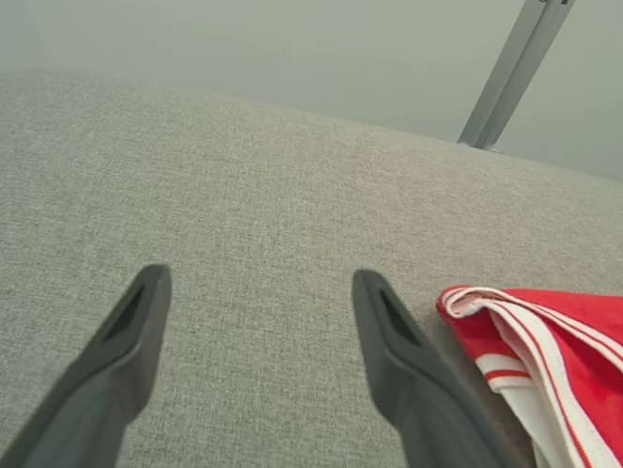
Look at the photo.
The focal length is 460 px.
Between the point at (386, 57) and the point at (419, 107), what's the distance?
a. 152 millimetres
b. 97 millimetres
b. 97 millimetres
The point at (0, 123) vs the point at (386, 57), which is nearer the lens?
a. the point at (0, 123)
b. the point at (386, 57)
a. the point at (0, 123)
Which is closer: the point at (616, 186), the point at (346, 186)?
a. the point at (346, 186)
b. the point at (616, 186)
a. the point at (346, 186)
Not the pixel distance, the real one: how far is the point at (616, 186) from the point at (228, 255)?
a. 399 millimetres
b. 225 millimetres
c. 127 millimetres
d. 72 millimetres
a. 399 millimetres
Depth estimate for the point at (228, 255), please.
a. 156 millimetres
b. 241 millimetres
b. 241 millimetres
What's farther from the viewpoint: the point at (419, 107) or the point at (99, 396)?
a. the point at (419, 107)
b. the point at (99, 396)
a. the point at (419, 107)
